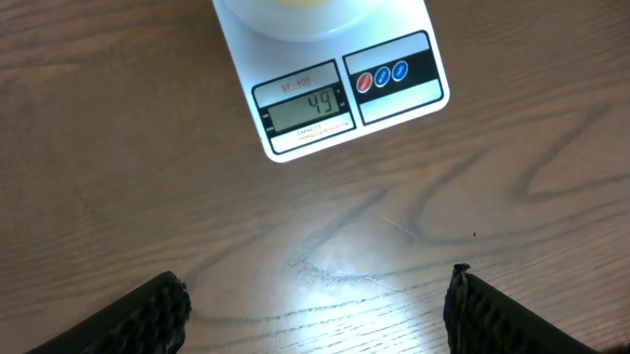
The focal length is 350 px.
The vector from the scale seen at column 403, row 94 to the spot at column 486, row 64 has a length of 81 millimetres.
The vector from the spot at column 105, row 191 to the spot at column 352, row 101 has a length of 214 millimetres.
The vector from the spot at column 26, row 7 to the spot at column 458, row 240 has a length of 404 millimetres.
